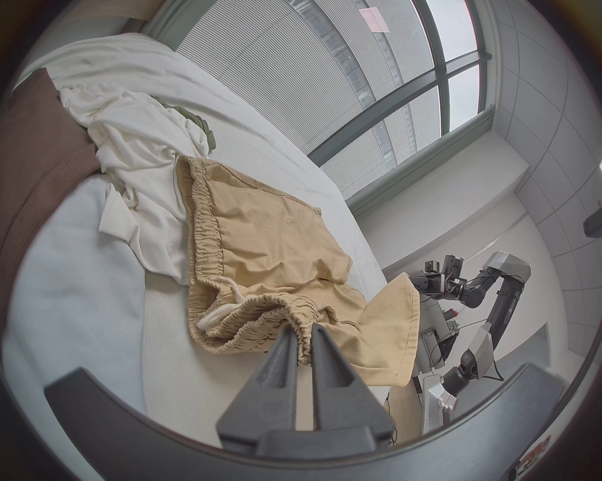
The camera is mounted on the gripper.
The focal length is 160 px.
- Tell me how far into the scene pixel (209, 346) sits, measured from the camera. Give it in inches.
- Roughly 4.3in from the viewpoint.
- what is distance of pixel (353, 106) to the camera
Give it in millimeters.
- The depth is 1082mm.
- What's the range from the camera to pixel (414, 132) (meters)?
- That's 1.271m.
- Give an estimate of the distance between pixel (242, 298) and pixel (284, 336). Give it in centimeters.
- roughly 8.1cm
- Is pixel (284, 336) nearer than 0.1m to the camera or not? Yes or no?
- Yes.
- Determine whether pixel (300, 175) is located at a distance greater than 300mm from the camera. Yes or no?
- Yes.
